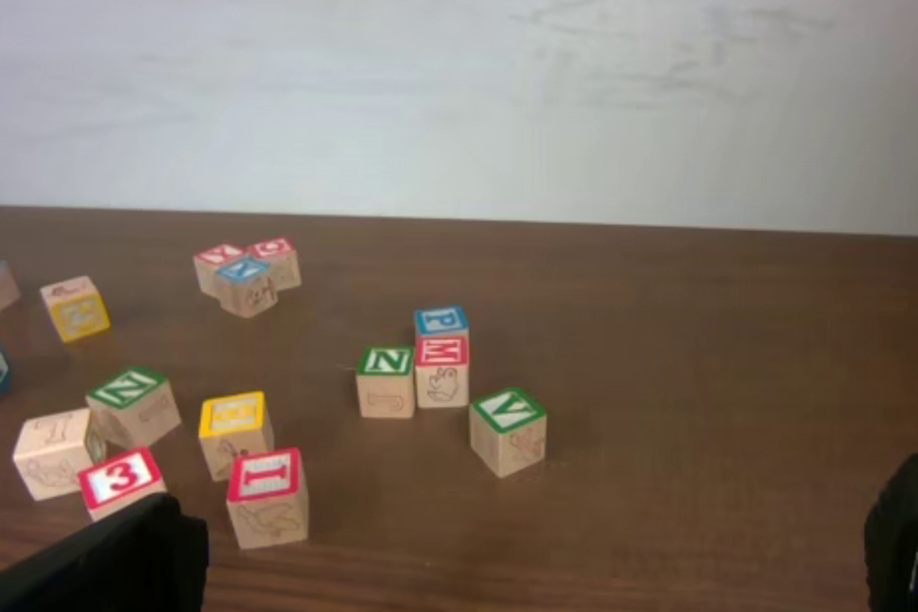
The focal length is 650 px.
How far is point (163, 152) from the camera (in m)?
0.61
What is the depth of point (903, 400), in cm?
39.2
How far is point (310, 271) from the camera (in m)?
0.53
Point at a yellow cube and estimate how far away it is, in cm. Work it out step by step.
Position in the image: (74, 301)
Opposite edges: (66, 281), (85, 335)
Size in the image = sqrt((85 - 66)^2 + (335 - 281)^2) = 57 px
Real size ≈ 4.0 cm
Depth = focal length * real size / size in the image = 650 * 4.0 / 57 = 45.6 cm
